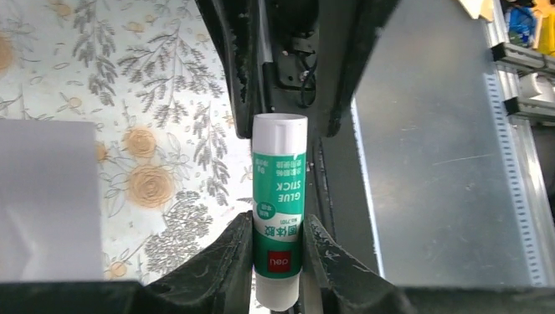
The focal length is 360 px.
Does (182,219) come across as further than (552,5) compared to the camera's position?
No

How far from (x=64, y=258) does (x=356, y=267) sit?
0.28m

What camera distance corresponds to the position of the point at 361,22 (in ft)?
0.36

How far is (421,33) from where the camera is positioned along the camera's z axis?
0.60 metres

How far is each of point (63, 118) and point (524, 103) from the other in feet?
2.46

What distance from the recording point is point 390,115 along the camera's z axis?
0.52 metres

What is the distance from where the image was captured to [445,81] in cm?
60.4

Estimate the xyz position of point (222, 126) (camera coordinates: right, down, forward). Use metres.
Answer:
(-0.058, -0.032, 0.385)

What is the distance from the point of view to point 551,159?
742mm

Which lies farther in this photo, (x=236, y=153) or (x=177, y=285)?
(x=236, y=153)

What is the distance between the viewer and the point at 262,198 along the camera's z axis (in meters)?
0.13

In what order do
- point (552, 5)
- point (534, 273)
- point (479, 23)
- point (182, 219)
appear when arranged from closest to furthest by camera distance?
1. point (182, 219)
2. point (534, 273)
3. point (479, 23)
4. point (552, 5)

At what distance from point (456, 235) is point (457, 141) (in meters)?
0.15

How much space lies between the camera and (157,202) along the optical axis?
1.095 ft

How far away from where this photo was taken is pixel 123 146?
0.33m

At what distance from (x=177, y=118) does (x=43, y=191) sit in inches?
5.22

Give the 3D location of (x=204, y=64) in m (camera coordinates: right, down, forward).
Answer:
(-0.078, -0.098, 0.394)

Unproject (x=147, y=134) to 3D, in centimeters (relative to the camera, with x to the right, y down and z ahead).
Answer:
(-12.3, -2.1, 34.6)

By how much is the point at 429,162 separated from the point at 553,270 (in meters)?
0.36

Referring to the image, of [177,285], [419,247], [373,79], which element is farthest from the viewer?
[373,79]

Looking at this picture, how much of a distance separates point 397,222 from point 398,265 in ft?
0.18

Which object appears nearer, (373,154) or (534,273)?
(373,154)

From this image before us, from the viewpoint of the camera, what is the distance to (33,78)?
0.31 metres
